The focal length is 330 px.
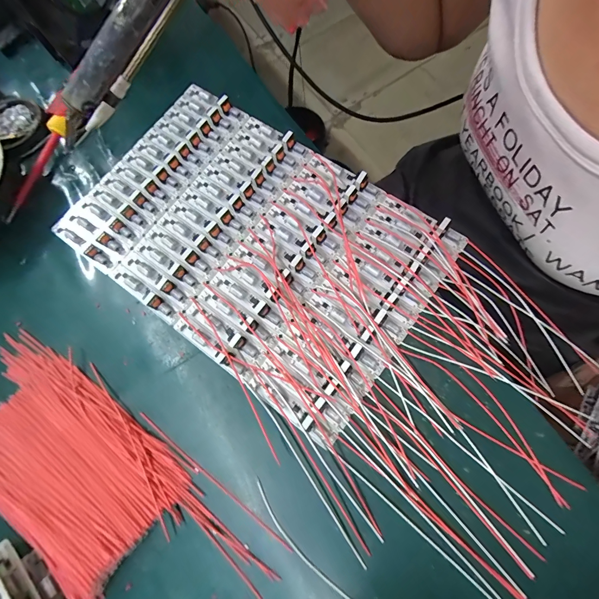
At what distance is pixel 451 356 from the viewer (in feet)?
0.764

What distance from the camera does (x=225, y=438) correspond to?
0.236m

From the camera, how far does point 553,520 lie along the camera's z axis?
0.202m

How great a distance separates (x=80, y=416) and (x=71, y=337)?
0.068m

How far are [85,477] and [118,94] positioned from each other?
0.791 ft

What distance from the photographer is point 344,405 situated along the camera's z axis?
0.232m

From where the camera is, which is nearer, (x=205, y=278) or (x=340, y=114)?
(x=205, y=278)

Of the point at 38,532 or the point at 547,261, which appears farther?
the point at 547,261

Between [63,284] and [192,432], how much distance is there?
176mm

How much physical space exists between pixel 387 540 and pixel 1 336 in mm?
338

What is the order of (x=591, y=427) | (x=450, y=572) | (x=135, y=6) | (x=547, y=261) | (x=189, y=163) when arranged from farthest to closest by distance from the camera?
(x=591, y=427) → (x=189, y=163) → (x=547, y=261) → (x=450, y=572) → (x=135, y=6)

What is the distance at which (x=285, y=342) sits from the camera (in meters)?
0.247

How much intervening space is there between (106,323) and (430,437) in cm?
26.5

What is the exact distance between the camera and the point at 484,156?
0.878ft

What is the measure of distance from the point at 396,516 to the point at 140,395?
0.658 ft

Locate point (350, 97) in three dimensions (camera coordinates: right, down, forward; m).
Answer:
(0.181, -0.721, 1.161)

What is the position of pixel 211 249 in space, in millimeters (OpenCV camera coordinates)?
(-72, -41, 267)

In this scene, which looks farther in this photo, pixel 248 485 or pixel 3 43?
pixel 3 43

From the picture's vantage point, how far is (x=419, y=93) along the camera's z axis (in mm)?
1167

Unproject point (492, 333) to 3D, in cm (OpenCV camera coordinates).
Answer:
(14.3, 2.6, 24.2)

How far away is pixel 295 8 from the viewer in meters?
0.214

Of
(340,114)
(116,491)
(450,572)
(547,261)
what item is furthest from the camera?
(340,114)

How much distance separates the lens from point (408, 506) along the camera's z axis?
212 millimetres
